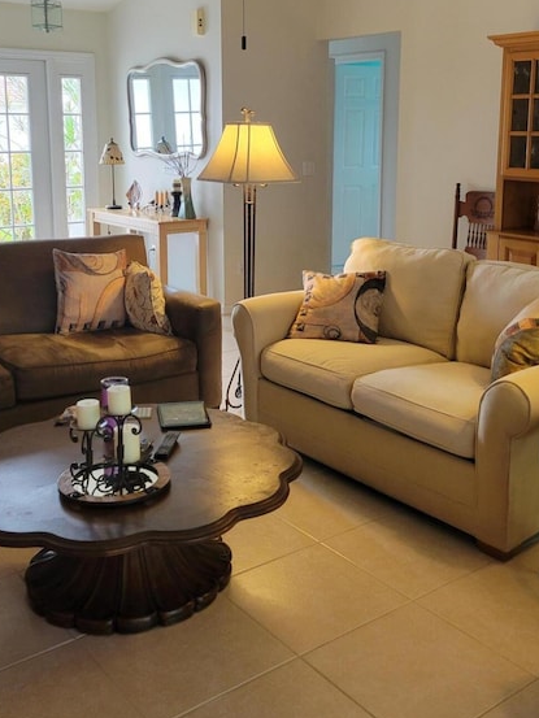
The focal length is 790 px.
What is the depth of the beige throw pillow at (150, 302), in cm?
369.1
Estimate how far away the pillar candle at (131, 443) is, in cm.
219.5
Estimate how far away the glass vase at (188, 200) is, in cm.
594.5
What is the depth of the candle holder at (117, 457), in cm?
219.3
